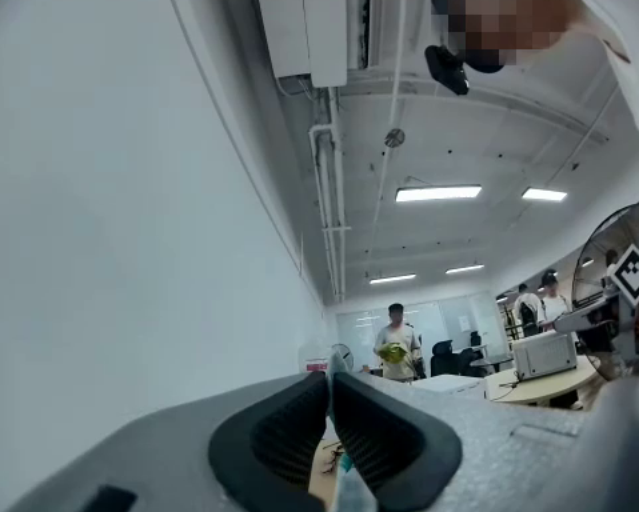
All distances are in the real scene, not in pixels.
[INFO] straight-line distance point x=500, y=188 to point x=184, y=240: 5.13 meters
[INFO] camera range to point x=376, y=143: 2.54 meters
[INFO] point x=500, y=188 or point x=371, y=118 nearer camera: Point x=371, y=118
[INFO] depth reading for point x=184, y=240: 0.54 meters
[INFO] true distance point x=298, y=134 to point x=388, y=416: 2.74 meters
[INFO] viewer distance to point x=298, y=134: 2.29 meters
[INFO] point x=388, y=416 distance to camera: 0.06 meters
